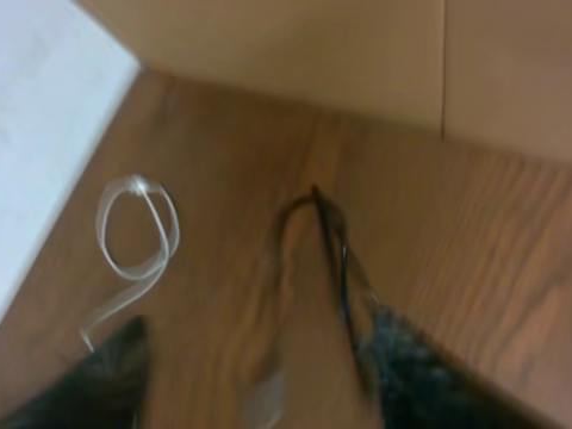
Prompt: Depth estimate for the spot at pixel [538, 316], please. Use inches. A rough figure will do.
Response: Approx. 12 inches

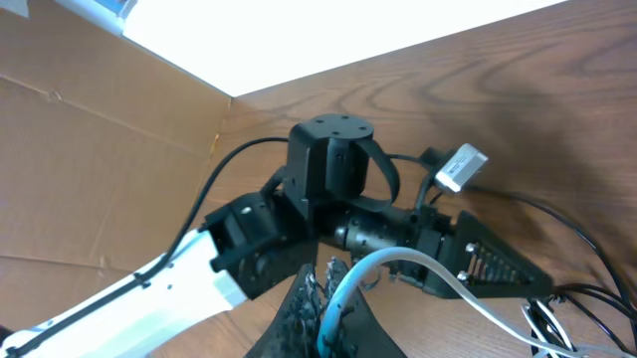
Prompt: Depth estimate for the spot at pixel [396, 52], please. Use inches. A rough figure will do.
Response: Approx. 24 inches

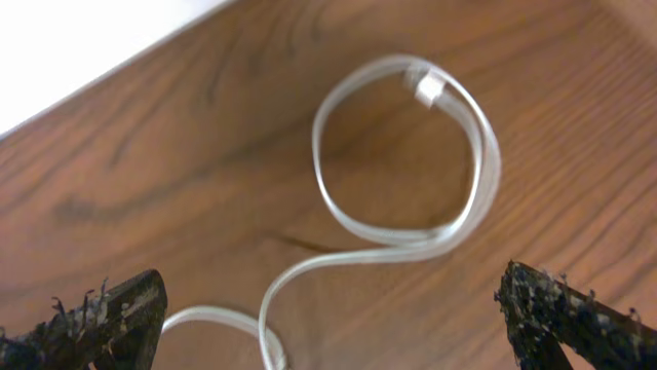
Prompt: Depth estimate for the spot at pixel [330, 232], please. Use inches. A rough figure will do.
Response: Approx. 8 inches

